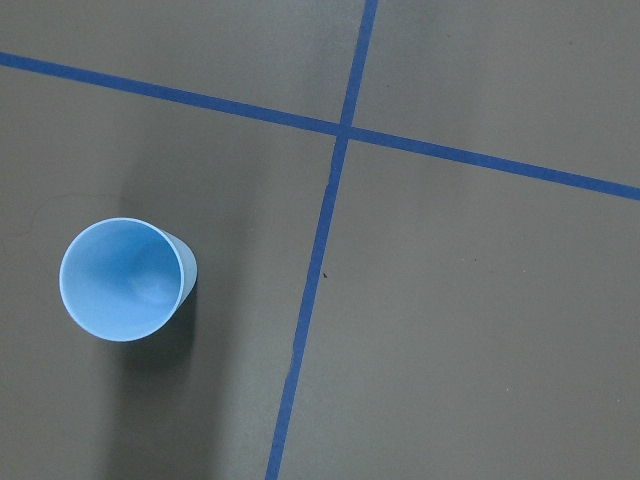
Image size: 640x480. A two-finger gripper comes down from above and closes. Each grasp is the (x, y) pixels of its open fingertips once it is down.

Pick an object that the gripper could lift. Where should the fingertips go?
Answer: [[121, 211], [155, 338]]

